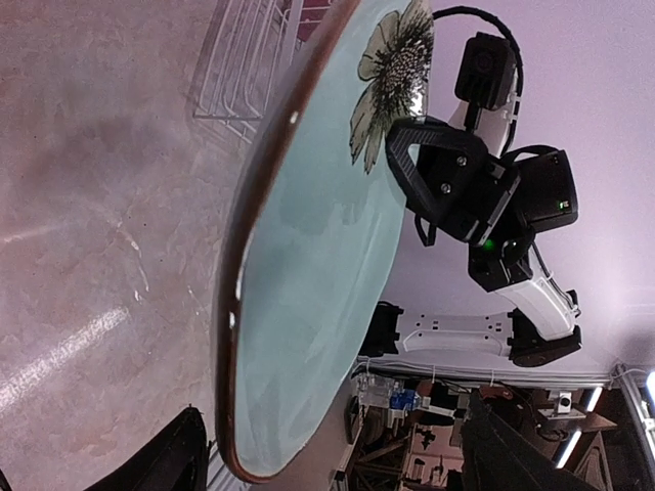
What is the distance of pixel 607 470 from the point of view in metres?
2.130

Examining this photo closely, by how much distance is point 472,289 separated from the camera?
75.8 centimetres

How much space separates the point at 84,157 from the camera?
0.208 metres

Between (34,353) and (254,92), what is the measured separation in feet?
1.197

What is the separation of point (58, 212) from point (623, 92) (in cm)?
87.7

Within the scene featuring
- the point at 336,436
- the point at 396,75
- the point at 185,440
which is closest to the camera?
the point at 185,440

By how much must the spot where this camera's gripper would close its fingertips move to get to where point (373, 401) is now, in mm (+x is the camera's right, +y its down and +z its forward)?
(125, 390, 864)

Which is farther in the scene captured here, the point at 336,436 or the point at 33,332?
the point at 336,436

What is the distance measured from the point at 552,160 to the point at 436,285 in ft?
1.812

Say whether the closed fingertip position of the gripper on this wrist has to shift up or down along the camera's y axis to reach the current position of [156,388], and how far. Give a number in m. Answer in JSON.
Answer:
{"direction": "down", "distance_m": 0.076}

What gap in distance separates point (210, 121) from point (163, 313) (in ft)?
0.635

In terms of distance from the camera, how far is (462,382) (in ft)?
2.724

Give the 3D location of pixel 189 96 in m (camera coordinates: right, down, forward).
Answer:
(-0.131, -0.142, 0.306)

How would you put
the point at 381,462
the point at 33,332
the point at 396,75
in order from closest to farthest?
the point at 396,75 → the point at 33,332 → the point at 381,462

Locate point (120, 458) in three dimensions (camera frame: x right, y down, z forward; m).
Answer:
(-0.174, 0.178, 0.232)

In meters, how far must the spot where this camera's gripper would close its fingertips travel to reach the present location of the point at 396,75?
0.141

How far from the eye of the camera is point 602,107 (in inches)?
21.07

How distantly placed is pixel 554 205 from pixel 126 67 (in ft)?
1.198

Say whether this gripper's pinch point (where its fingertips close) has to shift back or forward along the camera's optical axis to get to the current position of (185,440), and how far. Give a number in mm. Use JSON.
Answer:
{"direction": "back", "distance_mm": 22}

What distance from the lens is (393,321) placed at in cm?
59.6

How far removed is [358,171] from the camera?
5.95 inches

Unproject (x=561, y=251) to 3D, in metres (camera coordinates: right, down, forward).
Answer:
(0.491, 0.010, 0.655)

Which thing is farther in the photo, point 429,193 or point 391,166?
point 429,193

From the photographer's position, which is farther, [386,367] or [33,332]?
[386,367]

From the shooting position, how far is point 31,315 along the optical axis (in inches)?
6.79

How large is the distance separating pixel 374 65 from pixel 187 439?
0.429ft

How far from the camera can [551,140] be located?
1.958 ft
